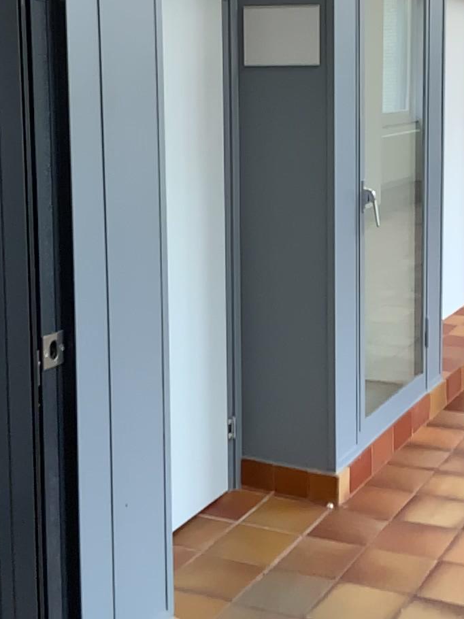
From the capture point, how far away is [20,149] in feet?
4.98

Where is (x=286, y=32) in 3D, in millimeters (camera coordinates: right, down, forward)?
(188, -985, 3782)

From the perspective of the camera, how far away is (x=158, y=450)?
2.78 metres

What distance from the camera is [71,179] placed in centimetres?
247

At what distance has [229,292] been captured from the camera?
4.00 metres

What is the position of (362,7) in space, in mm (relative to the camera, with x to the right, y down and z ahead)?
(514, -1200, 4191)

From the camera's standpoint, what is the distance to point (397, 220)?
15.7 ft

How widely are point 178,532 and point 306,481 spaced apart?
593mm

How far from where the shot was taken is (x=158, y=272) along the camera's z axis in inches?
107

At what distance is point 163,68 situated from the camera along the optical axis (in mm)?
3556

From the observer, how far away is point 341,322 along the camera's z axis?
12.8 feet

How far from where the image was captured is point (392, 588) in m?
3.36

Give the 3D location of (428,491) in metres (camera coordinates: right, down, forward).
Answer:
(0.73, 0.67, 4.07)
